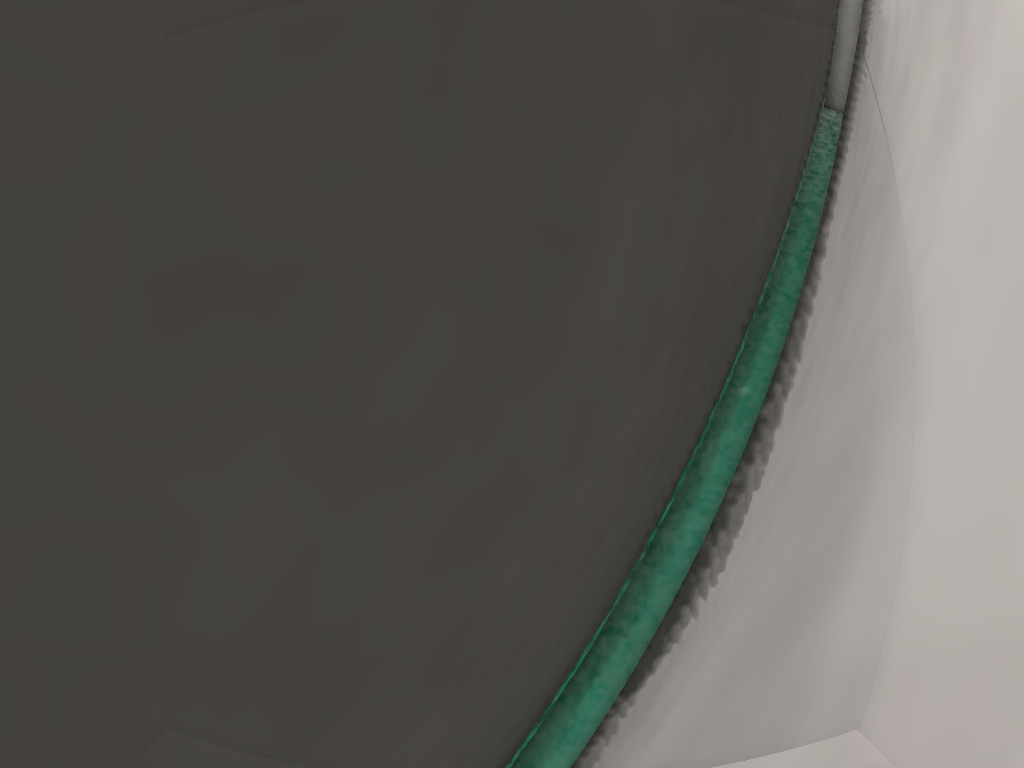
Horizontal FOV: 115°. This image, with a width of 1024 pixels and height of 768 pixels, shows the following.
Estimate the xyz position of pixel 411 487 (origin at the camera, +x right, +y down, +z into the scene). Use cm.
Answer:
(-2.4, 2.5, 12.1)

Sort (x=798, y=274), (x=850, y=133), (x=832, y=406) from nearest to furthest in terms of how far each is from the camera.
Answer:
(x=832, y=406)
(x=850, y=133)
(x=798, y=274)

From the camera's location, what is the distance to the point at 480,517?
0.543ft

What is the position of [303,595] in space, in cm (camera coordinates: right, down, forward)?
(-4.6, 4.6, 9.9)

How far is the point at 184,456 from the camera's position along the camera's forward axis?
63mm

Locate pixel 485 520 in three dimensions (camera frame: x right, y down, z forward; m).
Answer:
(-0.009, 0.047, 0.170)

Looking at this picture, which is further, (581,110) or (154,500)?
(581,110)

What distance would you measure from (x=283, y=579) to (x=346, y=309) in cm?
5.6

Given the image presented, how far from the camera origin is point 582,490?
273 millimetres

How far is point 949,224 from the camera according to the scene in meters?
0.093

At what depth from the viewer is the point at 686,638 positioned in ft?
1.109

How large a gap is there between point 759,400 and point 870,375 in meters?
1.121

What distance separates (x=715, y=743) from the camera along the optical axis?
11.0cm

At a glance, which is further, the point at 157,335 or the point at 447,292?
the point at 447,292

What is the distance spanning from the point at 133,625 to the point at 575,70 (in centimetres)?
14.8

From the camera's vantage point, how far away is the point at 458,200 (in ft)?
0.310

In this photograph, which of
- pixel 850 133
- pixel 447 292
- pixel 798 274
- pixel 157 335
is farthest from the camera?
pixel 798 274

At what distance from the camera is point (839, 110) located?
1.795 meters

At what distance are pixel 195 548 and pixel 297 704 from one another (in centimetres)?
7.3

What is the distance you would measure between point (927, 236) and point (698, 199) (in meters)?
0.156

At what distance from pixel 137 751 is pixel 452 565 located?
0.113 m

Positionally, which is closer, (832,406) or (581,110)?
(581,110)

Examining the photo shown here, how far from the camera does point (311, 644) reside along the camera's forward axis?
108 millimetres
